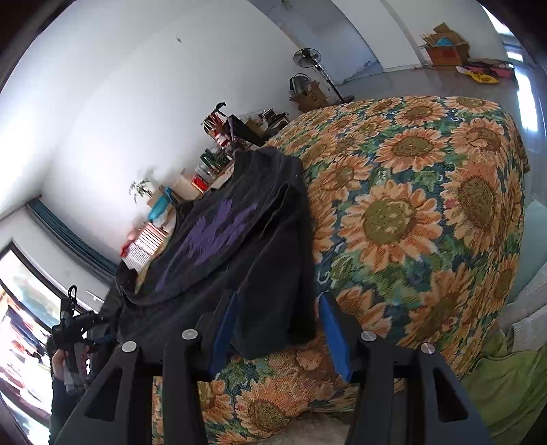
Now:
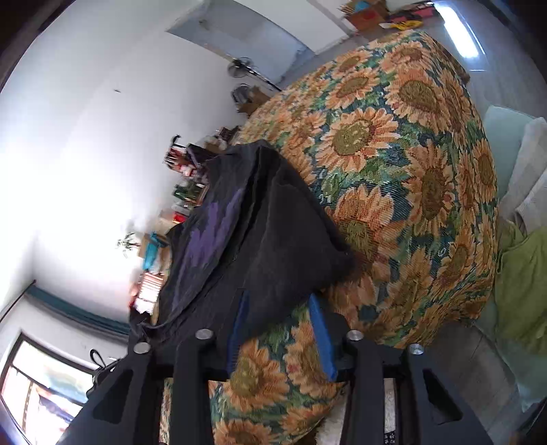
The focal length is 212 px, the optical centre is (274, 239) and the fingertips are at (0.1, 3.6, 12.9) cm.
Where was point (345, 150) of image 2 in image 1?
[374, 233]
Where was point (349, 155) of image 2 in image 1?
[375, 243]
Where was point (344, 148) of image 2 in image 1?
[373, 229]
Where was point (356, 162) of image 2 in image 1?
[378, 256]
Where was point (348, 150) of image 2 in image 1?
[377, 234]
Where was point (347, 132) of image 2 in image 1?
[384, 209]
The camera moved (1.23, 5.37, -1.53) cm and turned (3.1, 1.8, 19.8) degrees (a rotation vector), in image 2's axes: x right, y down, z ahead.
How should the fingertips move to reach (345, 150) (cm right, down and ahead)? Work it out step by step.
Same point in image 1: (374, 233)
Lens distortion: too large to triangulate
Estimated depth ≈ 17.3 cm
Right of the camera ≈ 6.5 cm
Down from the camera ≈ -8.0 cm
Offset = (right, down, depth) − fingertips = (6.5, -8.0, 17.3) − (0.1, 3.6, 12.9) = (6.4, -11.6, 4.4) cm
Between the fingers? no
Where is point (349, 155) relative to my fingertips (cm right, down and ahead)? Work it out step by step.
Same point in image 1: (375, 243)
Lens distortion: too large to triangulate
Estimated depth ≈ 16.6 cm
Right of the camera ≈ 6.6 cm
Down from the camera ≈ -7.3 cm
Offset = (right, down, depth) − fingertips = (6.6, -7.3, 16.6) − (0.1, 3.6, 12.9) = (6.5, -10.9, 3.7) cm
Between the fingers? no
